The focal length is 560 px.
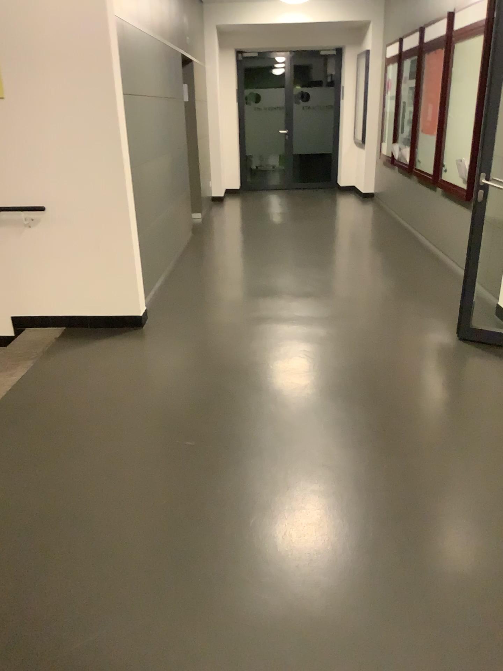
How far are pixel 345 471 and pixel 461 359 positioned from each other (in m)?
1.41

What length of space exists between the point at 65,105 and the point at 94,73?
0.90 ft

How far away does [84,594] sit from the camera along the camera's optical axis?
182cm

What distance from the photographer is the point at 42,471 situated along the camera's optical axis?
2463 mm

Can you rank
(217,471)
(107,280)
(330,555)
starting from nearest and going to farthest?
(330,555) < (217,471) < (107,280)

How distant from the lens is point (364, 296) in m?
4.57

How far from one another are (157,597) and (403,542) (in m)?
0.88

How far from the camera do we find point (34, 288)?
13.3 feet

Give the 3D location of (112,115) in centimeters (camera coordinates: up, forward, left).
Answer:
(137, 357, 89)

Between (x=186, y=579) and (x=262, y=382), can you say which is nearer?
(x=186, y=579)

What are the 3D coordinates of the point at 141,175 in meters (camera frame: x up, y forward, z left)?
(1.21, 4.41, 0.87)

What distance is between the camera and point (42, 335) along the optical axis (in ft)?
13.0

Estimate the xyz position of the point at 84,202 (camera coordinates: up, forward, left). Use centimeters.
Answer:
(86, 378, 114)

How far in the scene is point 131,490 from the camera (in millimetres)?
2330

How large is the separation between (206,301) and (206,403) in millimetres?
1676

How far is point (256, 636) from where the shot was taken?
1657 millimetres

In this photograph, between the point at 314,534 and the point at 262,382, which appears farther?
the point at 262,382

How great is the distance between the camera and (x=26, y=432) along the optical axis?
2770 mm

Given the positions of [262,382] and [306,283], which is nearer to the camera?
[262,382]

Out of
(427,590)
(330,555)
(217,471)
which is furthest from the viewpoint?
(217,471)

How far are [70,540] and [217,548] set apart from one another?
21.7 inches

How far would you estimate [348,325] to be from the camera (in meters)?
4.00

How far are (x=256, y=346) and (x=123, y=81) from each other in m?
2.15
